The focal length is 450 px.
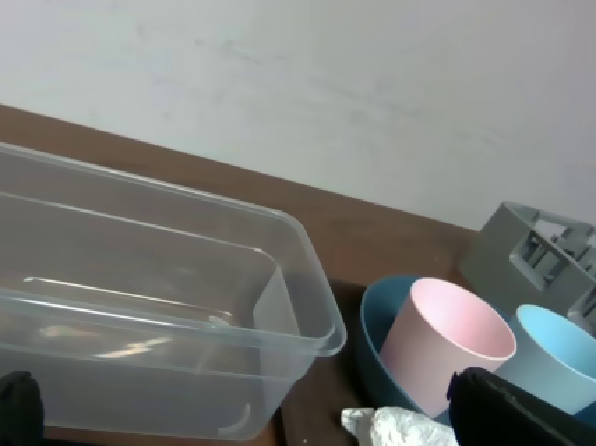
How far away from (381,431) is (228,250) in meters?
0.148

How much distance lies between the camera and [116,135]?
0.548 meters

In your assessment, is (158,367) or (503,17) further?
(503,17)

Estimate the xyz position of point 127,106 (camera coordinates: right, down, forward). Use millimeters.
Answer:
(-208, -143, 536)

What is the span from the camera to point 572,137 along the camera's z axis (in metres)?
0.707

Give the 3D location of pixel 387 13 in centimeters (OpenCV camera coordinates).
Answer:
(10.2, -24.6, 55.1)

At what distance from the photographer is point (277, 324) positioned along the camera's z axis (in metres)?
0.306

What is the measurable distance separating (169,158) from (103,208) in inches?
11.16

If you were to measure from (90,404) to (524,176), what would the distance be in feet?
2.275

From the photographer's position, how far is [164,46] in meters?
0.510

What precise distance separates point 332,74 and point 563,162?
0.394 meters

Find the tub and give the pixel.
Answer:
(73,220)

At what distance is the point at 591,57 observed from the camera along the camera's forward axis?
644mm

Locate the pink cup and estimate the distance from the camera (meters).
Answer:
[444,346], 0.291 meters

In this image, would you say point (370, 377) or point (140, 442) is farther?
point (370, 377)

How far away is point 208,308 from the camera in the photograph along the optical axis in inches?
13.55

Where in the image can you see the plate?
(381,329)

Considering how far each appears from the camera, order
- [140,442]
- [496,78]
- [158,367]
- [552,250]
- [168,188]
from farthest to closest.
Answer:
[496,78], [552,250], [168,188], [140,442], [158,367]

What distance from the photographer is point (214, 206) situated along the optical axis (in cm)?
29.2

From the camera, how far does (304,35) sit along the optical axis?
1.777ft
